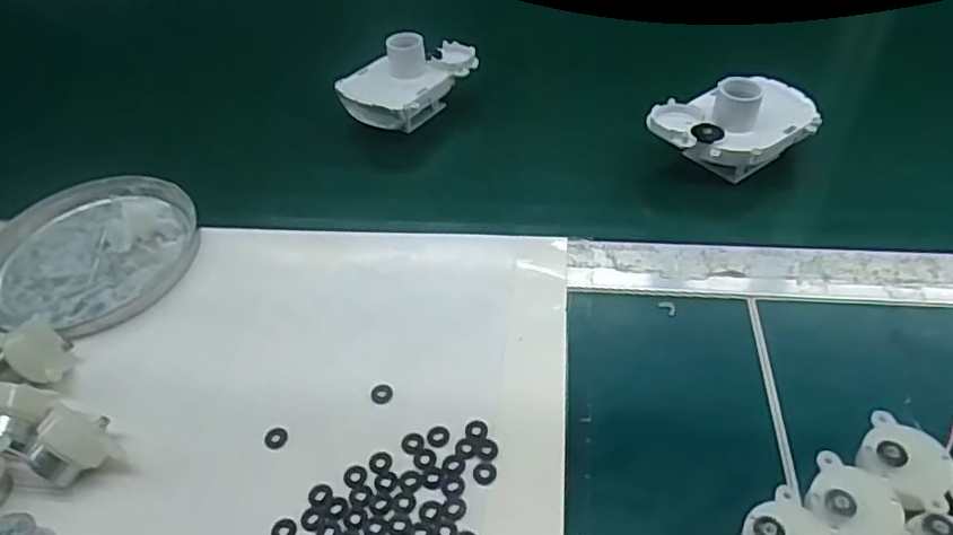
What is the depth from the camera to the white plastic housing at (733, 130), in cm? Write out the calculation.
Edges: (645, 124), (821, 118)
Real size across the line of sight ≈ 11.5 cm
Apparent size = √((821 − 645)² + (124 − 118)²) = 176 px
Focal length ≈ 660 px
Distance = focal length × real size ÷ apparent size = 660 × 11.5 ÷ 176 = 43.1 cm
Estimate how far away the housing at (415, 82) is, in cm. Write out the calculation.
Edges: (362, 123), (456, 41)
Real size across the line of sight ≈ 9.6 cm
Apparent size = √((456 − 362)² + (123 − 41)²) = 125 px
Distance = focal length × real size ÷ apparent size = 660 × 9.6 ÷ 125 = 50.7 cm
